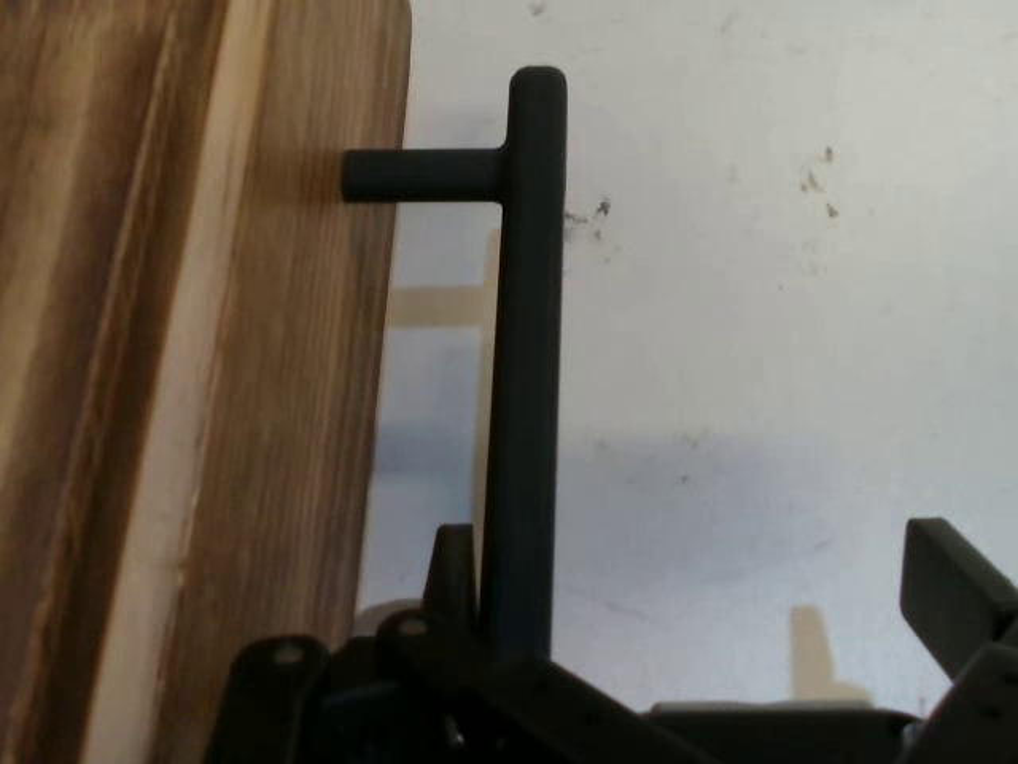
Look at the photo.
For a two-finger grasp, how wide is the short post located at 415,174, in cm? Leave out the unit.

1.2

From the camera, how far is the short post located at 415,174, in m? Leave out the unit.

0.237

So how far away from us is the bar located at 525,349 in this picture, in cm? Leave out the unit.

20.8

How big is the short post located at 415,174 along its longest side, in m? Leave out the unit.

0.039

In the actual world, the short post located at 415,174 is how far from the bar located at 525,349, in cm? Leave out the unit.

5.9

